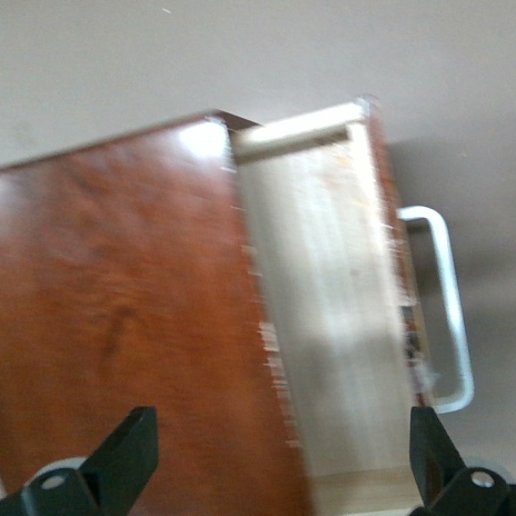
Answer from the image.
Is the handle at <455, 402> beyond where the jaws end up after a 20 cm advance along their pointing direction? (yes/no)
Yes.
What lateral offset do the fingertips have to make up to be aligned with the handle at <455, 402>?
Right by 17.4 cm.
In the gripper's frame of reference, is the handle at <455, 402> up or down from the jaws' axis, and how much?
Down by 13.5 cm.
